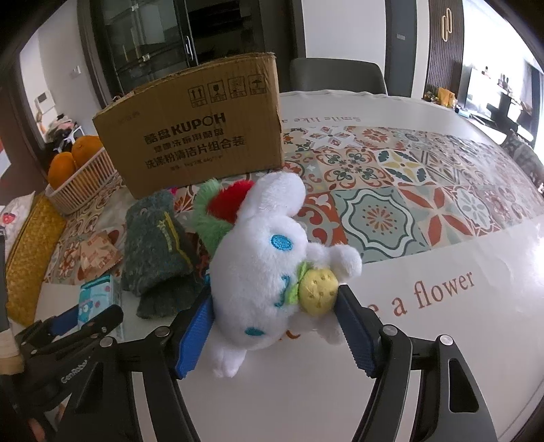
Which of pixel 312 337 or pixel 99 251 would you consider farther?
pixel 99 251

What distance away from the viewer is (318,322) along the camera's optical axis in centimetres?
10.9

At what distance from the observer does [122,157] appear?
8.14 inches

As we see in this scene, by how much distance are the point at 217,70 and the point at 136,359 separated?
236 millimetres

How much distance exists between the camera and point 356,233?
199 millimetres

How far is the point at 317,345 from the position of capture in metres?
0.140

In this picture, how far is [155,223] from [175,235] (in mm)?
26

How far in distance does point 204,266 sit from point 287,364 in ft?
0.349

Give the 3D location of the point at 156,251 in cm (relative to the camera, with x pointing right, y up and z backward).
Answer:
(-10.3, -1.5, -16.1)

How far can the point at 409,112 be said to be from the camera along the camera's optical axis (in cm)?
42.4

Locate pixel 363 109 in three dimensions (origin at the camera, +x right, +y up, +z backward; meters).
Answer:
(0.219, 0.306, -0.417)

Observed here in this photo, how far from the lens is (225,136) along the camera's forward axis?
0.222 meters

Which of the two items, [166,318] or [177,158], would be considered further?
[177,158]

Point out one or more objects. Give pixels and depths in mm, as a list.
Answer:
- patterned tablecloth [408,190]: 230 mm
- white plush bunny [262,265]: 97 mm
- gloves [156,245]: 164 mm

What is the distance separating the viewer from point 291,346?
14.2 centimetres

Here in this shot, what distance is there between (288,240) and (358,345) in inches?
2.43

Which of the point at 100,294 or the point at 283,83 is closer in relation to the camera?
the point at 100,294

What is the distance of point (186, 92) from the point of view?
6.64 inches
